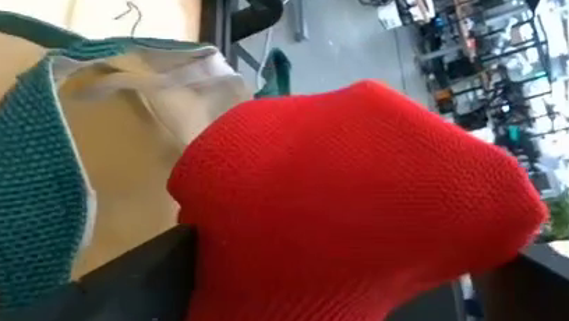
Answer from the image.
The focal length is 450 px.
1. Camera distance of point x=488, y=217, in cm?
7.6
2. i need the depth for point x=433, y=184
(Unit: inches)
3.1
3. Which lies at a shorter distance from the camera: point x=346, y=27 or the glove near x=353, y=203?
glove near x=353, y=203
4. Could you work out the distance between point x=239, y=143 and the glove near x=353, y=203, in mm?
27
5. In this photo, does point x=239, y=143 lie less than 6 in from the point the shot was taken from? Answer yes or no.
yes
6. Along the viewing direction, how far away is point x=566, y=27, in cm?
494.4
